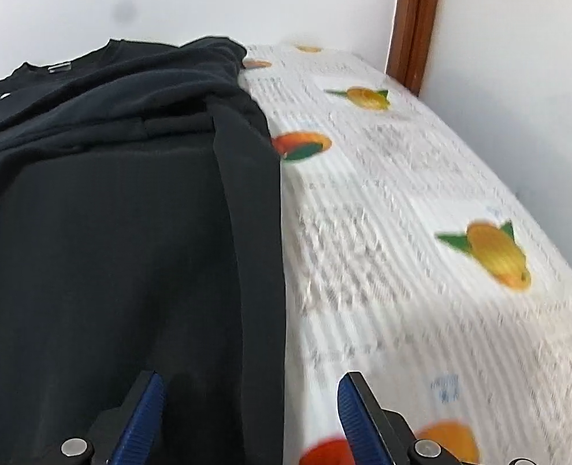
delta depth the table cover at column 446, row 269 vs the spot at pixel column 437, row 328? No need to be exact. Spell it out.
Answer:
Thirty-one millimetres
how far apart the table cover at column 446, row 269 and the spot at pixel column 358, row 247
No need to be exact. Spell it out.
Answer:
Fifty-four millimetres
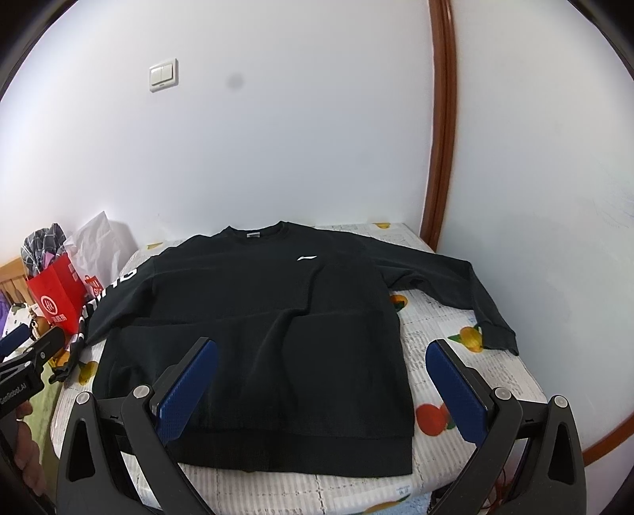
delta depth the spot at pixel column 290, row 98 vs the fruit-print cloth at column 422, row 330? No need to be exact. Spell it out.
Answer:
One hundred twenty-seven millimetres
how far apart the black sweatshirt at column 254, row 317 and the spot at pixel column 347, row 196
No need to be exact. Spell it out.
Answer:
Four hundred seventy-eight millimetres
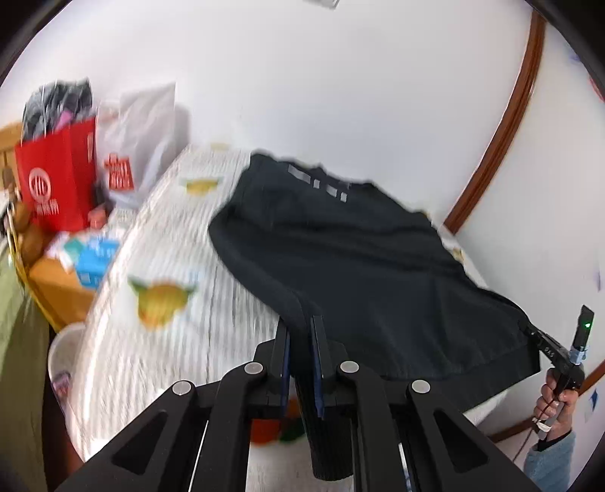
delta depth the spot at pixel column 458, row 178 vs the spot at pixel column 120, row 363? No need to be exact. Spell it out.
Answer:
Five hundred fifty-nine millimetres
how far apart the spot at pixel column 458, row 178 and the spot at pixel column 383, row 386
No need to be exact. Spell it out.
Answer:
Nine hundred forty-two millimetres
